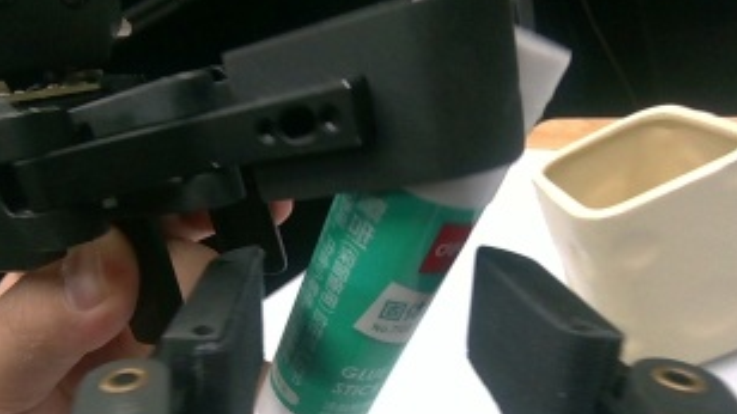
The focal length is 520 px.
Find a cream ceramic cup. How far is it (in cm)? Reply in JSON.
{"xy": [659, 207], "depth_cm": 21.6}
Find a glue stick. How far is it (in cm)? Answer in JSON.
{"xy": [393, 233], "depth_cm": 8.7}
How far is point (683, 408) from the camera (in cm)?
7.1
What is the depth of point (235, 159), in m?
0.064
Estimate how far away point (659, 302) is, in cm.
23.8
